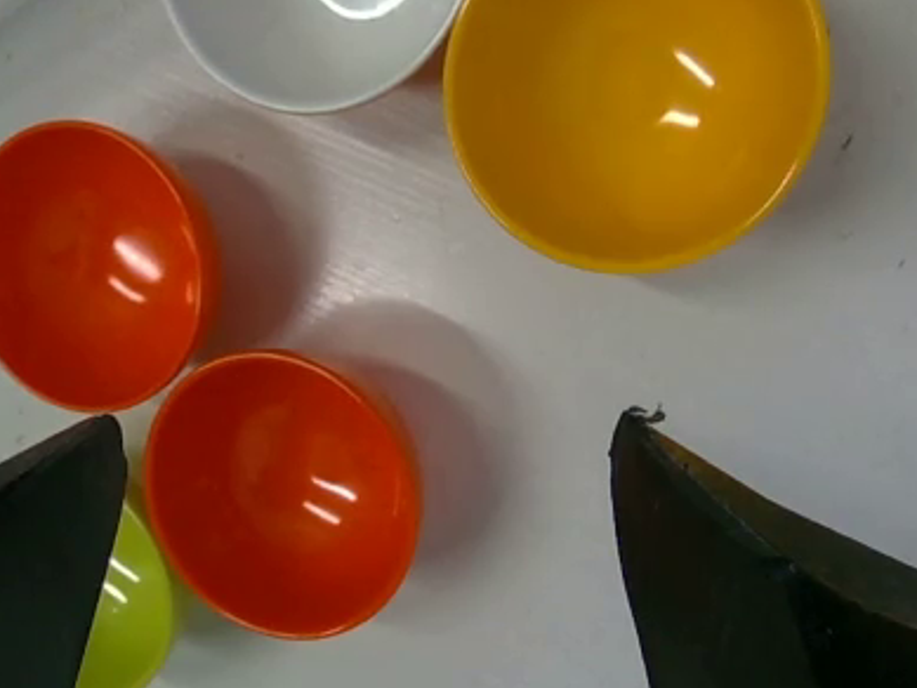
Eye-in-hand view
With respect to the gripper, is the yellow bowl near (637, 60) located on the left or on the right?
Pretty sure it's right.
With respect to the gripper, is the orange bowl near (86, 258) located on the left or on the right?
Pretty sure it's left.
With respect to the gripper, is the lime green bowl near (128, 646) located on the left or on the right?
Pretty sure it's left.
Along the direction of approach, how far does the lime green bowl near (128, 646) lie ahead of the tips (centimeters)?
The lime green bowl near (128, 646): 6.8 centimeters.
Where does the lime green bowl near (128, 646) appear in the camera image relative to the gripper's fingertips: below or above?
The lime green bowl near (128, 646) appears below the gripper's fingertips in the camera image.
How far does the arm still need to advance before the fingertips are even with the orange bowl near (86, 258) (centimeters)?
The orange bowl near (86, 258) is 18.9 centimeters ahead.
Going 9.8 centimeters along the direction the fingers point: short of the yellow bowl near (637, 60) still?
yes
